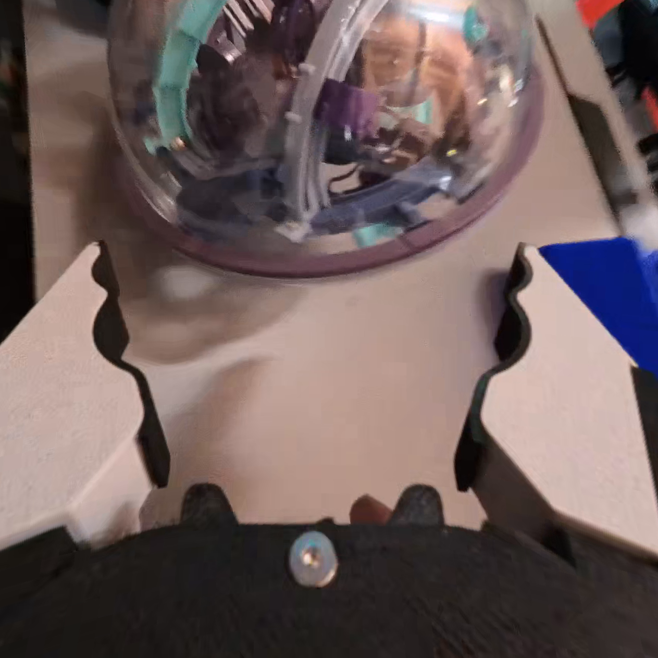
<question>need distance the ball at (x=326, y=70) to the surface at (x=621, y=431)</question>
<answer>4.0 inches</answer>
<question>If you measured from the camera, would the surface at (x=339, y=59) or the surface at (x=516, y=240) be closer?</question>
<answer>It looks like the surface at (x=339, y=59) is nearer.</answer>
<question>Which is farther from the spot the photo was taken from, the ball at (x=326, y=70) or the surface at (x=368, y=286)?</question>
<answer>The surface at (x=368, y=286), I'd say.</answer>
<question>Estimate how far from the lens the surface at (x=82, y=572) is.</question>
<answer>2.0 inches.</answer>
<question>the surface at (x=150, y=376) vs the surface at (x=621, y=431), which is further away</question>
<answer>The surface at (x=150, y=376) is further.</answer>
